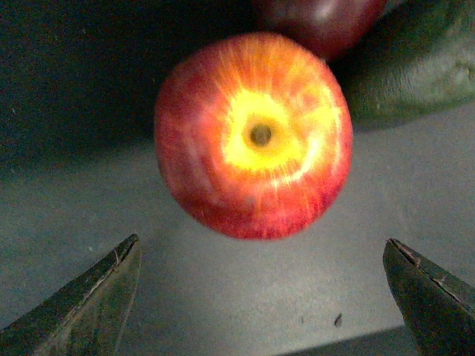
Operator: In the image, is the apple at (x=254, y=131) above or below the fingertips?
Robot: above
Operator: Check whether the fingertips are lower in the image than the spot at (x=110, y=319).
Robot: no
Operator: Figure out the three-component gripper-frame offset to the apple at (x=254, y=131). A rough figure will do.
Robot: left by 3 mm, up by 41 mm, forward by 2 mm
